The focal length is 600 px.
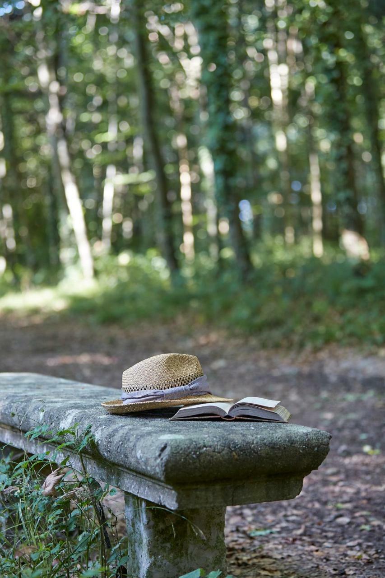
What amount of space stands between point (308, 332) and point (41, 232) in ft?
98.1

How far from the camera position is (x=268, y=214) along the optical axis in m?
31.0

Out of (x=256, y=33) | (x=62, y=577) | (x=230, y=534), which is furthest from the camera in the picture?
(x=256, y=33)

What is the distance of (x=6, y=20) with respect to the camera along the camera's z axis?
16.4 metres

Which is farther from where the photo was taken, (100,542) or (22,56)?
(22,56)

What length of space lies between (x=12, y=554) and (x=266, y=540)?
6.03 ft

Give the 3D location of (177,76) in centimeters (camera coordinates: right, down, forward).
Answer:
(-51, -734, 2070)

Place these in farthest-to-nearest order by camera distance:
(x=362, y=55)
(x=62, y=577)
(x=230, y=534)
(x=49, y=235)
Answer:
(x=49, y=235) > (x=362, y=55) > (x=230, y=534) > (x=62, y=577)

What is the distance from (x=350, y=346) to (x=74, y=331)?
6721mm

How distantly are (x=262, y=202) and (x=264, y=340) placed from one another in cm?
2169

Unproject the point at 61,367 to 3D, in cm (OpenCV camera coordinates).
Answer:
(-213, 127, 970)

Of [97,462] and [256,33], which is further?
[256,33]

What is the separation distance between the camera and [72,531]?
3.35 metres

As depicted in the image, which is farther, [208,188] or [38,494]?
[208,188]

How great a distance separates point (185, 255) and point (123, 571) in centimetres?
1876

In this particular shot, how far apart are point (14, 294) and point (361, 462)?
17044 mm

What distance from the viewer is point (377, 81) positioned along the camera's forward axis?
54.9ft

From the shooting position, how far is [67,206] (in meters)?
21.2

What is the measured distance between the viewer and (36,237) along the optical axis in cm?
3709

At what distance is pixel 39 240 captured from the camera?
1480 inches

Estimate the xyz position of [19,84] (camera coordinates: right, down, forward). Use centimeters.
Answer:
(-518, -614, 1797)

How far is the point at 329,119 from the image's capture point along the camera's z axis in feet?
38.8

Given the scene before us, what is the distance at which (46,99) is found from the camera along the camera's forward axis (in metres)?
19.7
